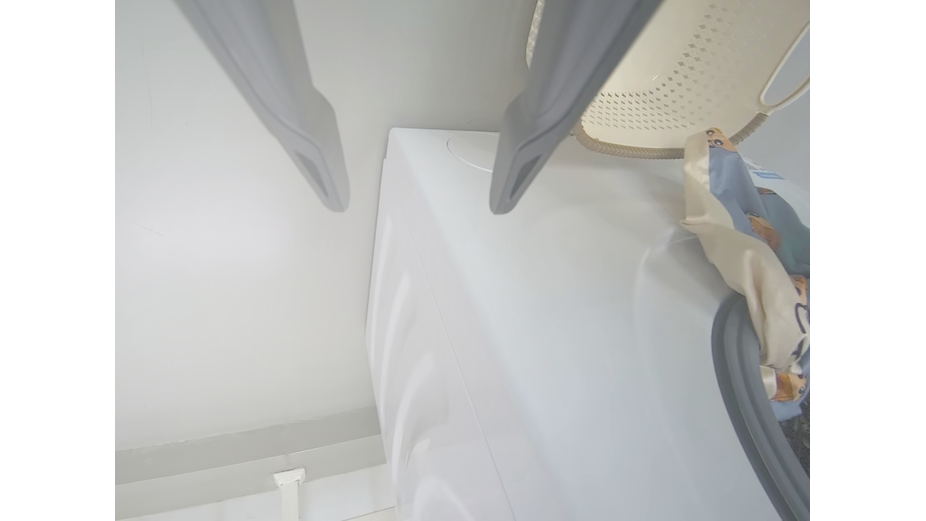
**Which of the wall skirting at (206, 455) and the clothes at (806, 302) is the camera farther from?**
The wall skirting

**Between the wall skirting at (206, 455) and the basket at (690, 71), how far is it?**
42.1 inches

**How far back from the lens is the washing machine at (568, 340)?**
8.0 inches

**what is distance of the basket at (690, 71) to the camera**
17.9 inches

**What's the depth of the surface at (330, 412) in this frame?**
31.6 inches

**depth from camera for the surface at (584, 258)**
10.3 inches

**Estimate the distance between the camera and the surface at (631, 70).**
18.1 inches

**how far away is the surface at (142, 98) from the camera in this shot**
11.0 inches

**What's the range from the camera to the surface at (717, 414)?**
8.4 inches

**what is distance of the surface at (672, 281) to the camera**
11.6 inches

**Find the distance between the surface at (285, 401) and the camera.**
28.1 inches

